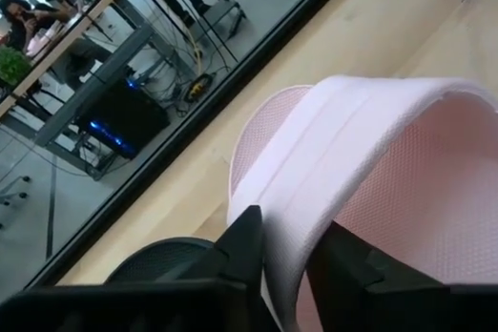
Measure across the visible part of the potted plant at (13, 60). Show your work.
Physical size ≈ 23.1 cm
Opposite edges: (4, 80), (19, 50)
Size in the image = √((19 − 4)² + (80 − 50)²) = 34 px
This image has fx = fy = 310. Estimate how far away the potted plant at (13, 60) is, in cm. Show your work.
Distance = focal length × physical size ÷ size in the image = 310 × 23.1 ÷ 34 = 210.6 cm
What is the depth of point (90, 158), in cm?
266.5
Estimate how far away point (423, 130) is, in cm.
12.1
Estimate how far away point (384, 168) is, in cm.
13.5
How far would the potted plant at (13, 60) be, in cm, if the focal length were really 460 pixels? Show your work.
Distance = focal length × physical size ÷ size in the image = 460 × 23.1 ÷ 34 = 312.5 cm
